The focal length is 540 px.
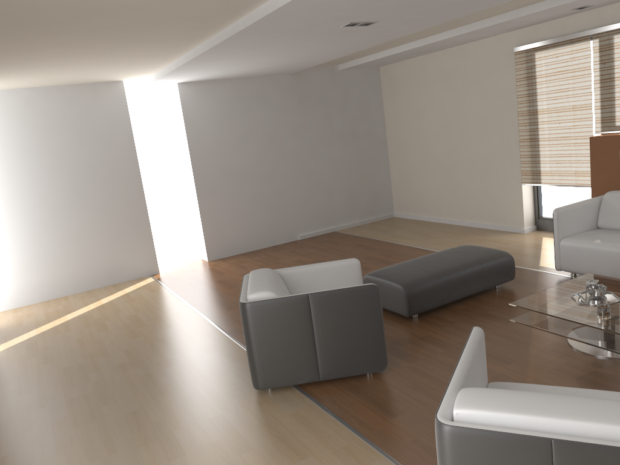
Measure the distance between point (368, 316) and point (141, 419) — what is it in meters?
1.61

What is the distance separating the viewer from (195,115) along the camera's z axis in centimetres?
742

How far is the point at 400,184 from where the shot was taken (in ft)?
29.5

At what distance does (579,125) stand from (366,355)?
4.10 metres

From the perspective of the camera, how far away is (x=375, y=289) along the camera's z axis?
3.47 metres

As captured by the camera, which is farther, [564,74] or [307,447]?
[564,74]

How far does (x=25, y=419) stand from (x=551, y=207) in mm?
6131

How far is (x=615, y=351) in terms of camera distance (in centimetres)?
316

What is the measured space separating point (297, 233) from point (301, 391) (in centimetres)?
496

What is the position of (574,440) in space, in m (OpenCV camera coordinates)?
(0.81, 0.64, 1.64)

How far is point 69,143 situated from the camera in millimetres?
6690

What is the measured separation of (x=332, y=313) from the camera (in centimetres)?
347

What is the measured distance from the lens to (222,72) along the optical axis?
22.2 feet

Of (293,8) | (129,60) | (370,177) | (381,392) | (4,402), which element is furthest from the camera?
(370,177)

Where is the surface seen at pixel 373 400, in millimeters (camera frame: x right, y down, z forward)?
(395, 1039, 3321)

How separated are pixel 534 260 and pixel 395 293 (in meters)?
2.09

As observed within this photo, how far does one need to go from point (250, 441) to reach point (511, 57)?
560cm

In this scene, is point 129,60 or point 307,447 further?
point 129,60

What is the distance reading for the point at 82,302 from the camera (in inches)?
254

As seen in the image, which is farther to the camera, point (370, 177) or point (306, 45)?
point (370, 177)

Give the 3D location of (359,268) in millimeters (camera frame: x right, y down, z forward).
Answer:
(388, 280, 4172)

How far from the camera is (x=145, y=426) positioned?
337 centimetres

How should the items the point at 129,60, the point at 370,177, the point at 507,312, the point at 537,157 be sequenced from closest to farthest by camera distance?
the point at 507,312 → the point at 129,60 → the point at 537,157 → the point at 370,177
